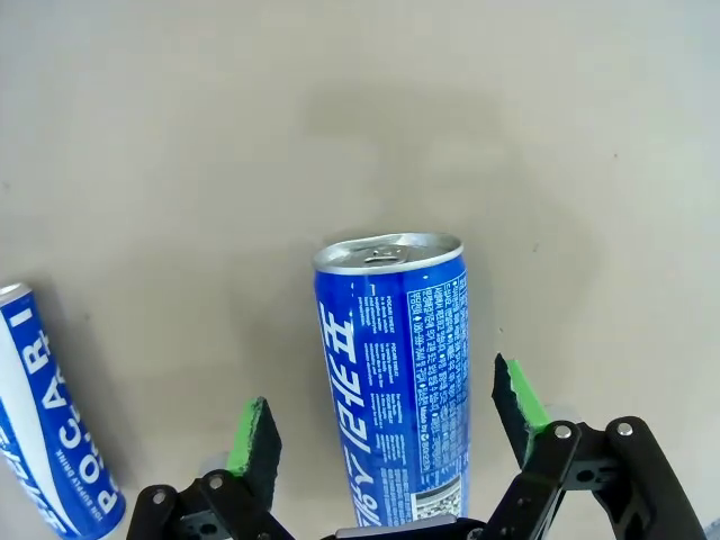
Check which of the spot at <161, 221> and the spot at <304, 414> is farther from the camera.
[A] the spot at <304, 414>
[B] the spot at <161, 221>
A
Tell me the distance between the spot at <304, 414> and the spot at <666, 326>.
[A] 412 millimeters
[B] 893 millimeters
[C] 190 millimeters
C
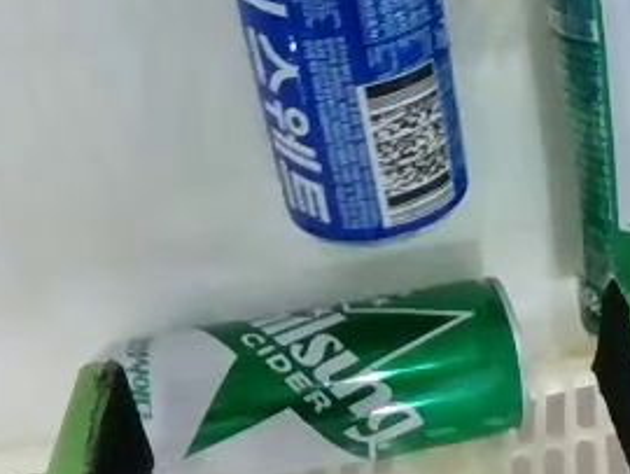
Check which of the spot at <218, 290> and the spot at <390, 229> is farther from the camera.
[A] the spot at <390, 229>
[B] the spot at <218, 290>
B
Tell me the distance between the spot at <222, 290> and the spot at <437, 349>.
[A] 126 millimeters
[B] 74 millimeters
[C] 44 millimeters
B
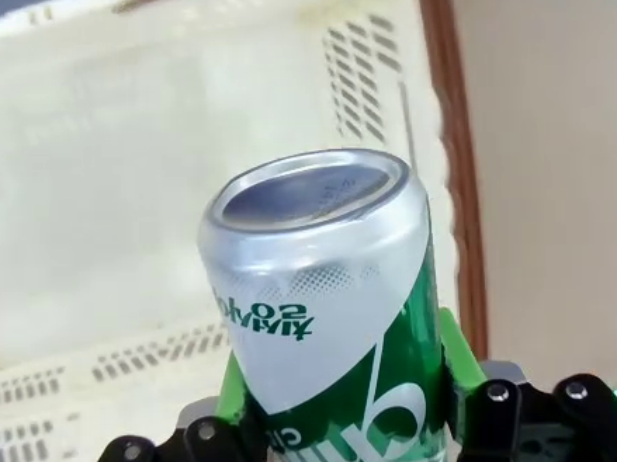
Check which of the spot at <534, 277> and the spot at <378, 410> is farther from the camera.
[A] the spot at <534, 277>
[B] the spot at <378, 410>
A
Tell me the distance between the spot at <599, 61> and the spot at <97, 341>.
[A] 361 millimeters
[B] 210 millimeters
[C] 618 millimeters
C
